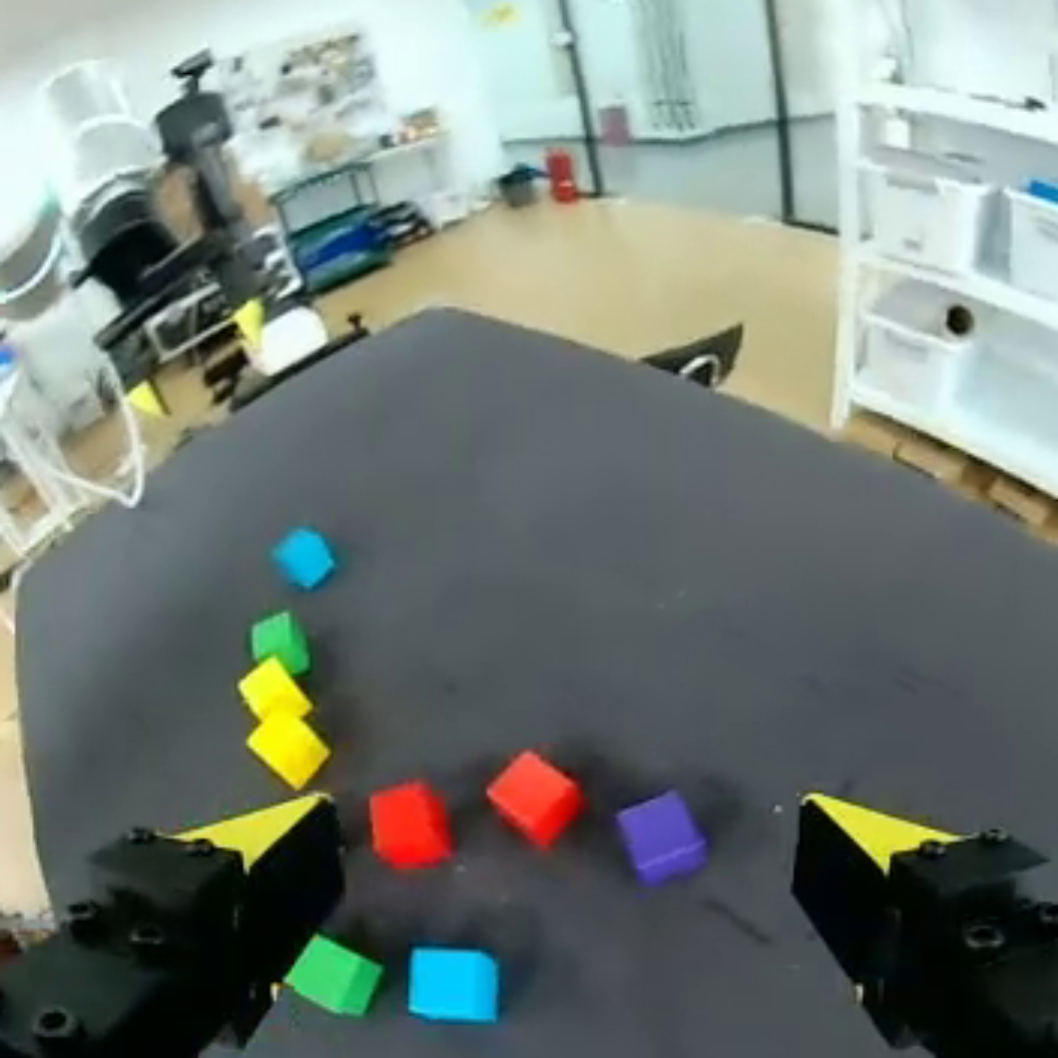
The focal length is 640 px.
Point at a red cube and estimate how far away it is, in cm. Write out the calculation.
Position in the image: (533, 798)
Edge pixels: (504, 769), (566, 823)
Size in the image = √((566 - 504)² + (823 - 769)²) = 82 px
Real size ≈ 3.9 cm
Distance from the camera = focal length · real size / size in the image = 640 · 3.9 / 82 = 30.4 cm
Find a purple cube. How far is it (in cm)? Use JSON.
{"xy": [662, 837], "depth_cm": 25.9}
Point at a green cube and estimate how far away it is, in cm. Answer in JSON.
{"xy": [335, 978], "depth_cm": 22.5}
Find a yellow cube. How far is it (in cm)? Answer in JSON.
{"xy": [281, 740], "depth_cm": 32.0}
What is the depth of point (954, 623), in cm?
34.4
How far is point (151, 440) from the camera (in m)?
2.625
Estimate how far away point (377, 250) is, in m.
3.810
